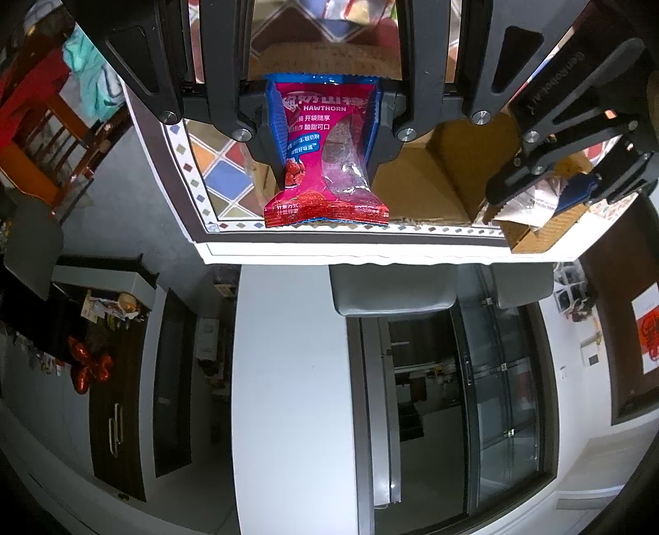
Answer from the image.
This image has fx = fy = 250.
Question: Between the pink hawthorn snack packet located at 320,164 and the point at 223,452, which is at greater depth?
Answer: point at 223,452

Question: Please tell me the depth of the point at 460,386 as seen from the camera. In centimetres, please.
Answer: 125.6

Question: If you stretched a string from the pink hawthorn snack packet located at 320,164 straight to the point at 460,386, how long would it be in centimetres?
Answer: 167.7

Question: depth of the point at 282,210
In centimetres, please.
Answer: 10.9

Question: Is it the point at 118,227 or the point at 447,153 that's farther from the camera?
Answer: point at 118,227

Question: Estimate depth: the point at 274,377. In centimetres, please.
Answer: 112.0

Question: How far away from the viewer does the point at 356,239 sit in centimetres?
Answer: 53.8

